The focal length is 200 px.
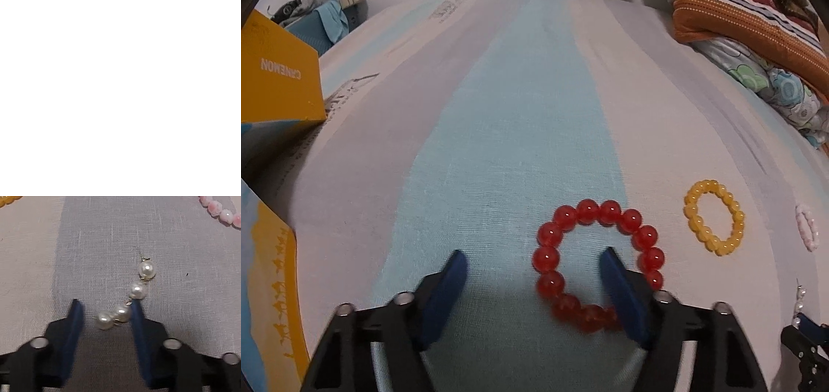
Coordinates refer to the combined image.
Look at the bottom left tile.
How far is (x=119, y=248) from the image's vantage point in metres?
0.134

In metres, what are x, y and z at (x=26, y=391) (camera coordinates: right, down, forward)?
(-0.030, 0.034, 0.056)

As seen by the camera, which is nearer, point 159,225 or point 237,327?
point 237,327

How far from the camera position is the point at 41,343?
0.255 feet

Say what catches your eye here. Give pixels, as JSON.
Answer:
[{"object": "pearl strand", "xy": [132, 295]}]

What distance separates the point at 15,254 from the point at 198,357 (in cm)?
13.7

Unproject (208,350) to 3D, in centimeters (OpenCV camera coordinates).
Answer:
(5.5, 3.7, 11.4)

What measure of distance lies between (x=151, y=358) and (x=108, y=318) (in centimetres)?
4.7

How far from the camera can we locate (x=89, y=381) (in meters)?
0.110

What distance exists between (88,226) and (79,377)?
4.15 inches

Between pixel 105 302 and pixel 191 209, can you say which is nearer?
pixel 105 302

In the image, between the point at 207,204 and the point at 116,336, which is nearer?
the point at 116,336

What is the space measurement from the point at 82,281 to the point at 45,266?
0.096ft

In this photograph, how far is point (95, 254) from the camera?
0.133 m

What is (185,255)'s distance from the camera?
133 millimetres

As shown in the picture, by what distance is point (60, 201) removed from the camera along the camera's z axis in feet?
0.489

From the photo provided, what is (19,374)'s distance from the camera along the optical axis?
0.202 ft

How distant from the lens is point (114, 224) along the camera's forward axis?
0.141 m
